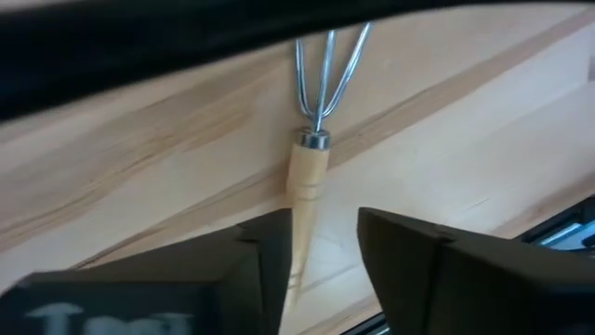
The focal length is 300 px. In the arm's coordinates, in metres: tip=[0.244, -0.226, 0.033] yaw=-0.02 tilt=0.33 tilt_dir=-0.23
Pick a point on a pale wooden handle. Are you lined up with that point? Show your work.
Pale wooden handle: at (309, 161)
Spot straight below the gripper: (293, 176)
Gap right in the image ≈ 0.008 m
Gap up in the image ≈ 0.008 m
Image right, in the arm's axes = (cos(yaw), sin(yaw)) = (cos(-0.02), sin(-0.02)) = (1.000, -0.020)
Image up, in the arm's axes = (-sin(yaw), cos(yaw)) = (0.020, 1.000)
Move = gap right × image right + gap up × image up = 0.008 × (1.000, -0.020) + 0.008 × (0.020, 1.000) = (0.008, 0.008) m
Goal = tip + move = (0.244, -0.226) + (0.008, 0.008) = (0.252, -0.218) m
Distance to move = √(0.008² + 0.008²) = 0.011 m
Lined up (within 0.02 m)? 0.011 < 0.02, so yes
